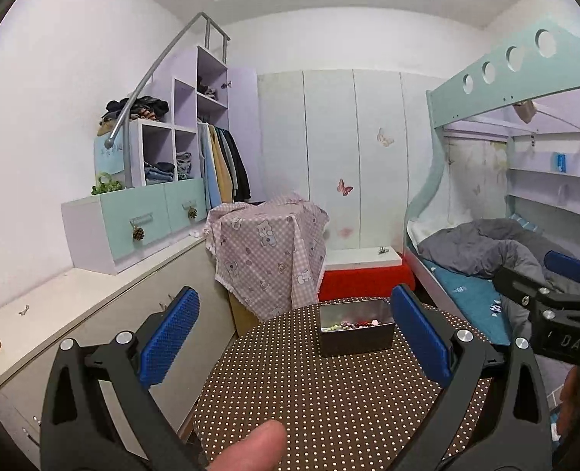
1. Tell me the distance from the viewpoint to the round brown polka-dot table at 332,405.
approximately 0.30 m
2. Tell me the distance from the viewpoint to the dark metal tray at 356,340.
approximately 0.40 m
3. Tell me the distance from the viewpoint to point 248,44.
approximately 1.53 m
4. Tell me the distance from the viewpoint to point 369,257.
approximately 1.67 m
